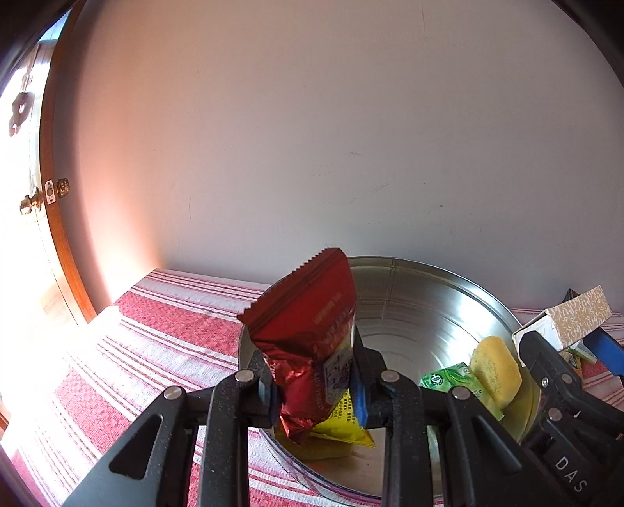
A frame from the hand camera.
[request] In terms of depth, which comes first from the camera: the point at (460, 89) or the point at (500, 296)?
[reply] The point at (460, 89).
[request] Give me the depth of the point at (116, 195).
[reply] 354 millimetres.
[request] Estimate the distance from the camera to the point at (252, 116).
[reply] 260 millimetres.
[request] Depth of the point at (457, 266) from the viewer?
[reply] 296 millimetres.
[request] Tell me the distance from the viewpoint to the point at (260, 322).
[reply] 67 millimetres.
